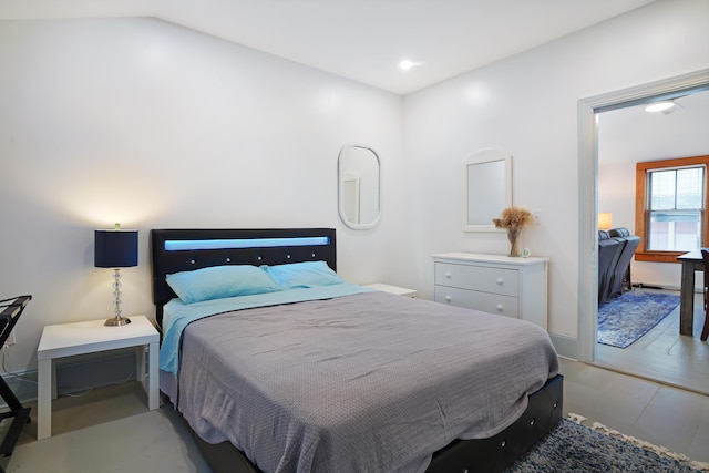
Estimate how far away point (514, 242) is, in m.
3.422
